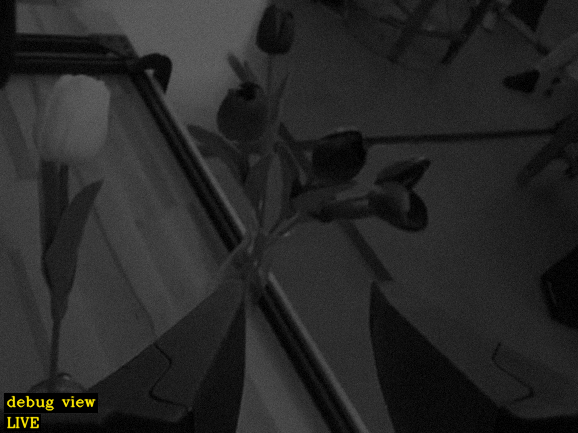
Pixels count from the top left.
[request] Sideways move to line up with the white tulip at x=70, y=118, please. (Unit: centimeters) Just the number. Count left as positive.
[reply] 10.9
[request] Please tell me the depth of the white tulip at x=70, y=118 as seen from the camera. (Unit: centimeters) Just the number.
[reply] 24.6
